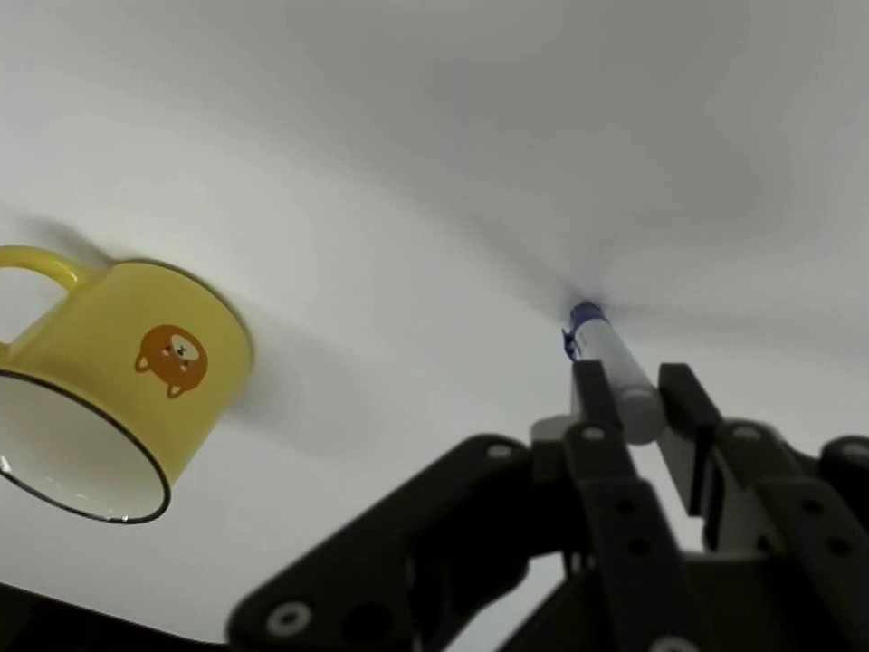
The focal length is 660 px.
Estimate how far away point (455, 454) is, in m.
0.120
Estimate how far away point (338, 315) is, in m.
0.317
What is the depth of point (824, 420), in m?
0.299
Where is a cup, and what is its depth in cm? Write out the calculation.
Pixel: (128, 353)
Opposite edges: (1, 475), (137, 259)
Size in pixels = √((137 - 1)² + (475 - 259)²) = 255 px
True size ≈ 10.5 cm
Distance = focal length × true size / size in pixels = 660 × 10.5 / 255 = 27.2 cm
